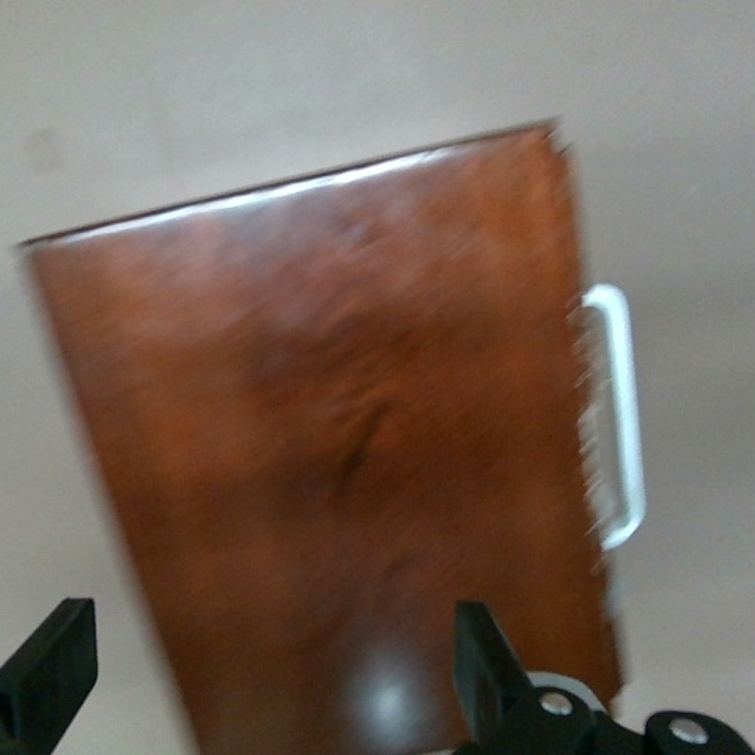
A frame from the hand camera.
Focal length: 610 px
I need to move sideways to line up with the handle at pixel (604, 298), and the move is 24.9 centimetres right.
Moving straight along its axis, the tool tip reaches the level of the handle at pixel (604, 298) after 34.7 centimetres.
